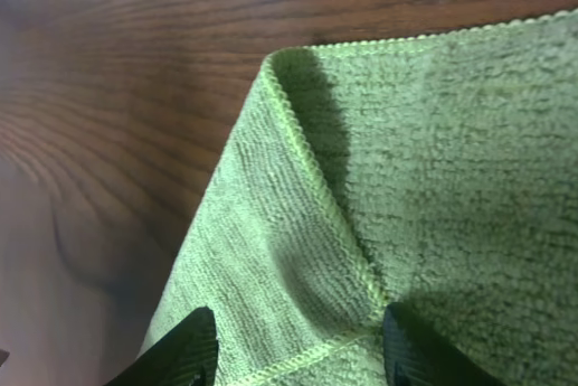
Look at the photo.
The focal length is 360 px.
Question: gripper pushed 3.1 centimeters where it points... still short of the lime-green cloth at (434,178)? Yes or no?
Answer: No.

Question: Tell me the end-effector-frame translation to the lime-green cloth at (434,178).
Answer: Right by 0.036 meters, up by 0.037 meters, forward by 0.015 meters.

